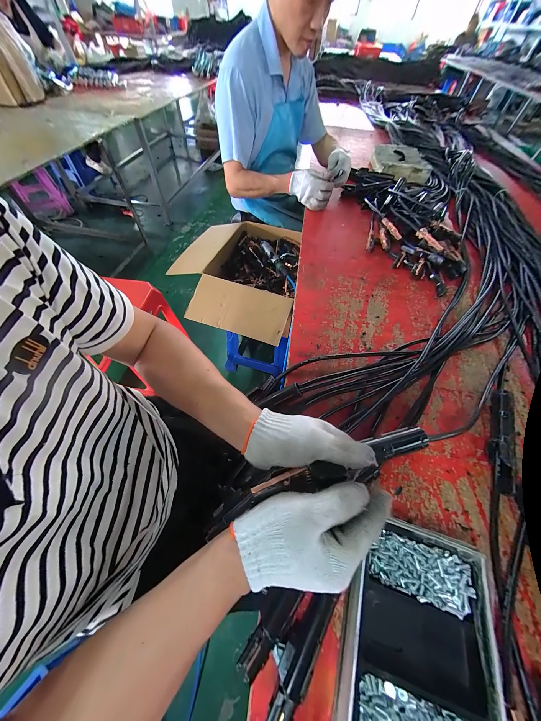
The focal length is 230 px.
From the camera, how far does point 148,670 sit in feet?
0.579

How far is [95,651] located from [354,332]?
58.7 cm

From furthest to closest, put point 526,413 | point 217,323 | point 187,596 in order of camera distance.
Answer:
1. point 217,323
2. point 526,413
3. point 187,596

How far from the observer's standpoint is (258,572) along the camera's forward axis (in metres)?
0.189

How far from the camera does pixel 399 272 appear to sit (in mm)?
667

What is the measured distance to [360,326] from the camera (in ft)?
1.826

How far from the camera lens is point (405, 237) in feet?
2.401

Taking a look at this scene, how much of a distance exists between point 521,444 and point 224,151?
1.147m

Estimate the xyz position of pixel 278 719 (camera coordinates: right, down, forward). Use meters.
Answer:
(0.008, 0.366, 0.232)

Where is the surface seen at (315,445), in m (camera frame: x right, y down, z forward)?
(0.046, 0.087, 0.232)

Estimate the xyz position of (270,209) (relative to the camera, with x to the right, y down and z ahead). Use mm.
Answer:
(-1, -639, 962)

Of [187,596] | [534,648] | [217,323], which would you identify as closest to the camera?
[187,596]

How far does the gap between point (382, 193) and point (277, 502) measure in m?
1.100

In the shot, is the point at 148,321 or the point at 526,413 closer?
the point at 148,321

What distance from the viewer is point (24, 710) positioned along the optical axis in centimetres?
17.3

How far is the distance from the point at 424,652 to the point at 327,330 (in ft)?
1.638

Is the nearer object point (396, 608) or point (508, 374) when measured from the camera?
point (396, 608)

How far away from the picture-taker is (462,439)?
412 mm

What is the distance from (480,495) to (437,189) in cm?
119.3

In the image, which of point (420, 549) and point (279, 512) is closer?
point (279, 512)

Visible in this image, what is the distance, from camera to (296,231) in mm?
980

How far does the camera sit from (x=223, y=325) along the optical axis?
73.4cm

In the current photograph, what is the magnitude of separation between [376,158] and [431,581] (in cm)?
145.0
